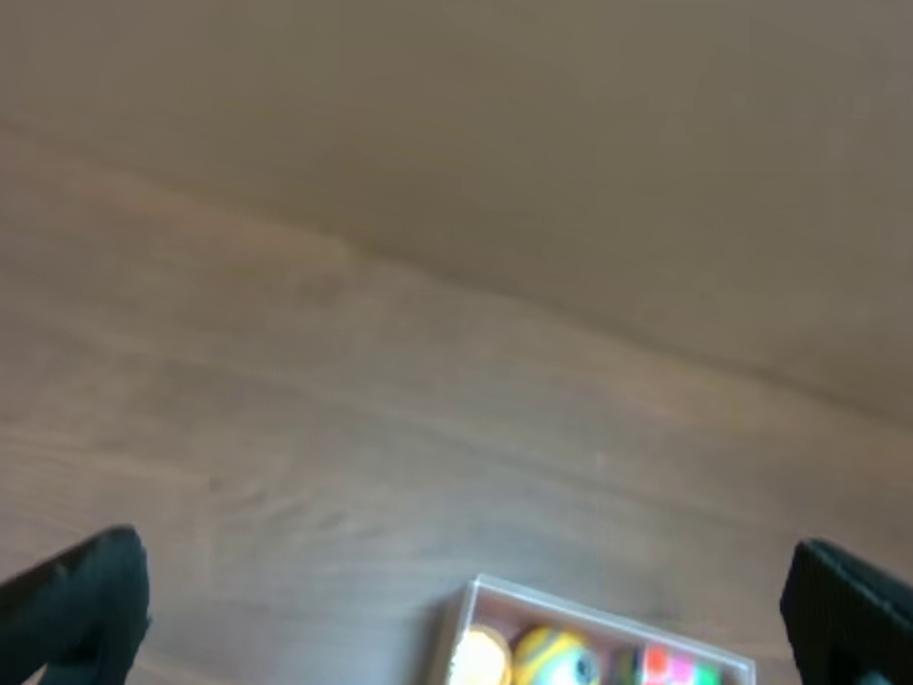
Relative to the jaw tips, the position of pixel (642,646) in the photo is lower.
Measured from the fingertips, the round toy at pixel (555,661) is 0.383 m away.
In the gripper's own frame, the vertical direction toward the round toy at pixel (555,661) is down.
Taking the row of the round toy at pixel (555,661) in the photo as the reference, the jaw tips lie above it.
